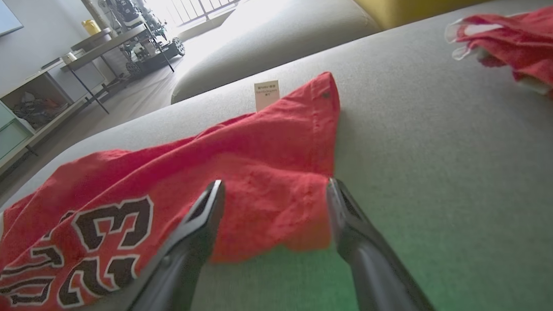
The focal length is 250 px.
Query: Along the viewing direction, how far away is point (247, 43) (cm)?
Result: 66.4 centimeters
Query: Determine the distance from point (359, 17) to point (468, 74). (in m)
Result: 0.400 meters
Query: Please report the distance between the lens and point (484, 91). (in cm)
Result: 18.8 centimeters
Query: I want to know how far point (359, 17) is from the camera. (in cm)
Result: 53.5 centimeters
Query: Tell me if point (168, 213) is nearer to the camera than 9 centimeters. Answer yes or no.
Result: no
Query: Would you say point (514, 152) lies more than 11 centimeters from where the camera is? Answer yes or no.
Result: yes
